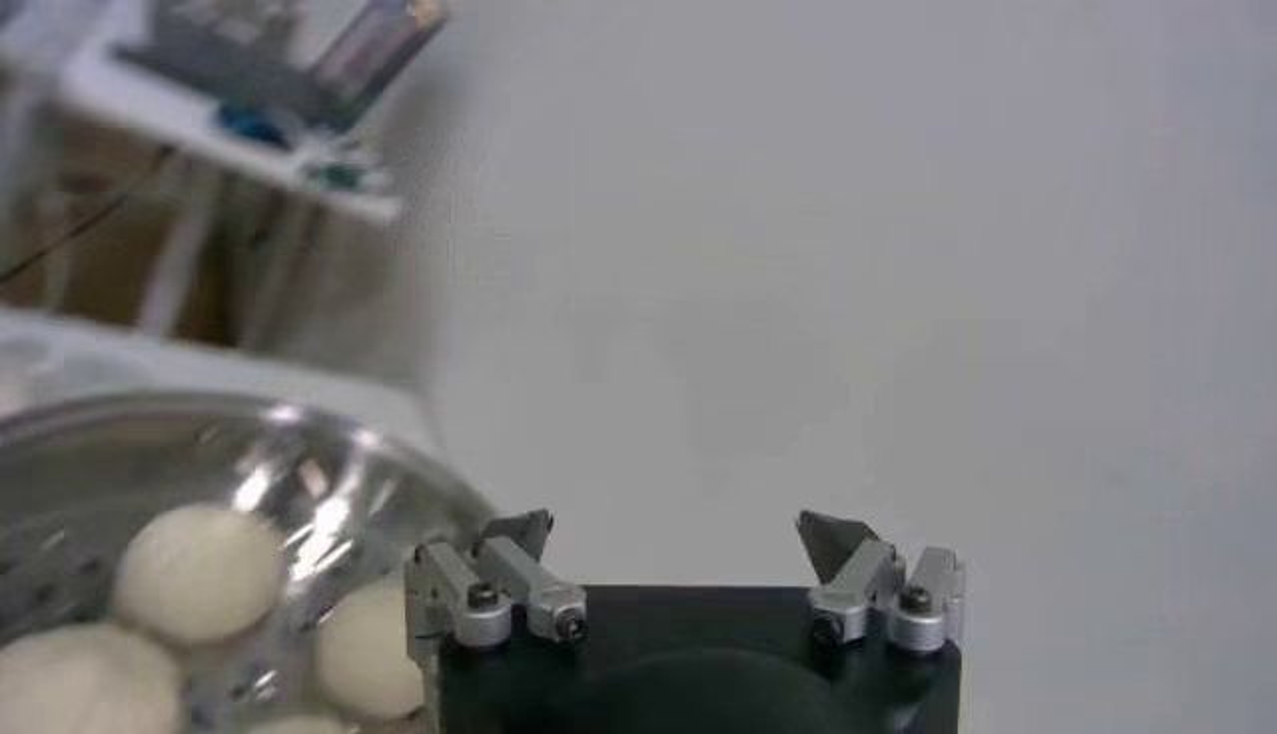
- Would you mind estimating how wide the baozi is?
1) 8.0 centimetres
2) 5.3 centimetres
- 1)
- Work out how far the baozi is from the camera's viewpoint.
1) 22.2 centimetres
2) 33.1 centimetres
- 2)
